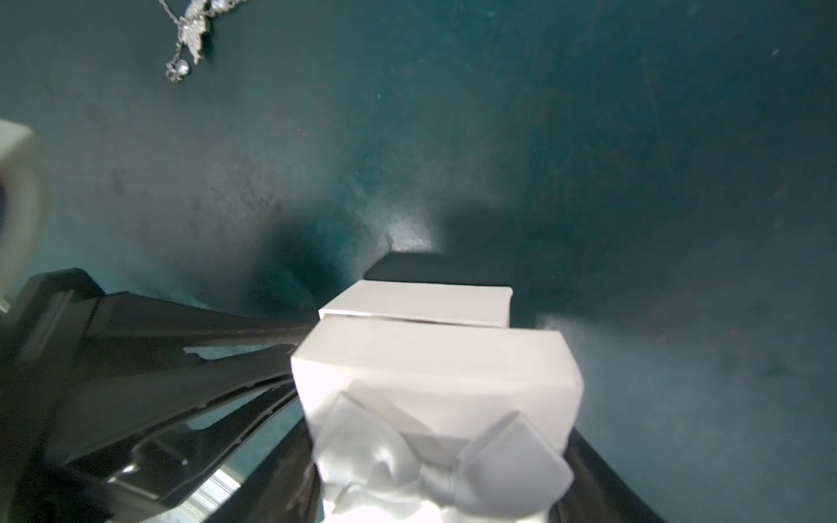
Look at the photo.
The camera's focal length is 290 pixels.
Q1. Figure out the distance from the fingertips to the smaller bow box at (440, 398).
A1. around 35 millimetres

